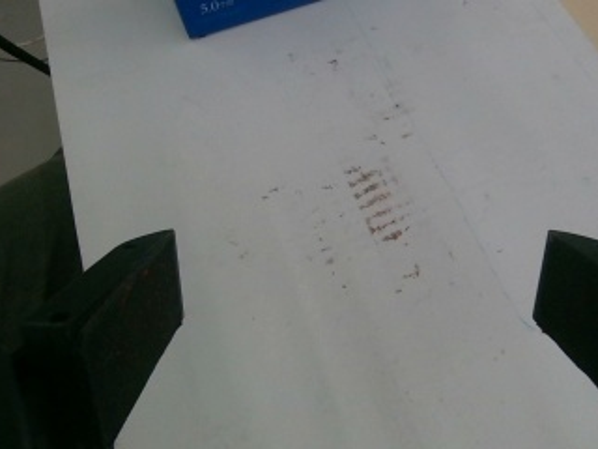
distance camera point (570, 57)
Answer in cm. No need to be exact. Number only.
38

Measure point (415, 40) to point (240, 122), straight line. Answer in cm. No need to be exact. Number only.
19

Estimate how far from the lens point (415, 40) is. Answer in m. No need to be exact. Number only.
0.39

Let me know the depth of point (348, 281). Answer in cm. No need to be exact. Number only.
31

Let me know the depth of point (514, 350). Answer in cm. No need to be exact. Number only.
29

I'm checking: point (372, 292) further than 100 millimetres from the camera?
Yep.

